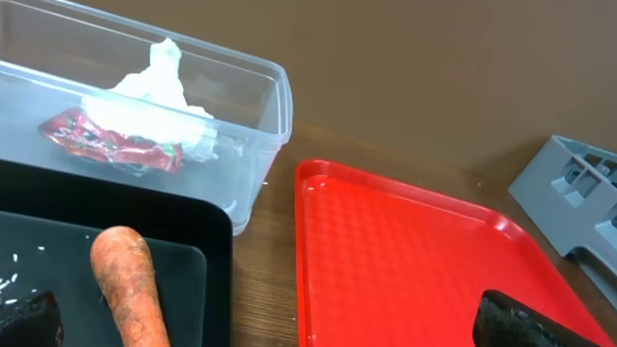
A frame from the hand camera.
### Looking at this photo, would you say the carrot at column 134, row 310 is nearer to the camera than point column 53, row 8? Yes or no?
yes

